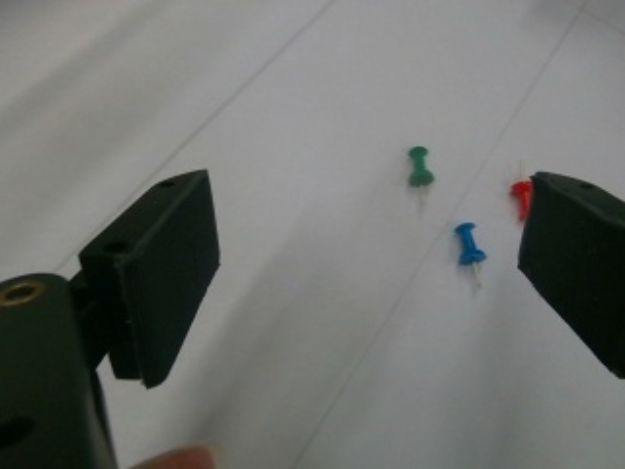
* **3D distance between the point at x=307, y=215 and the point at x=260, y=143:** 3.3 cm
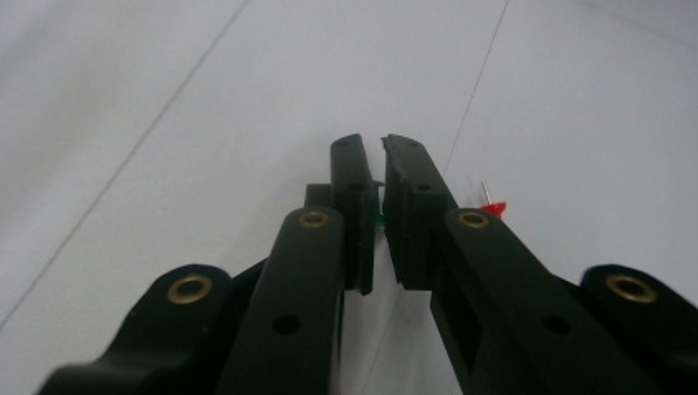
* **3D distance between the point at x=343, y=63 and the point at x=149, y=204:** 8.1 cm
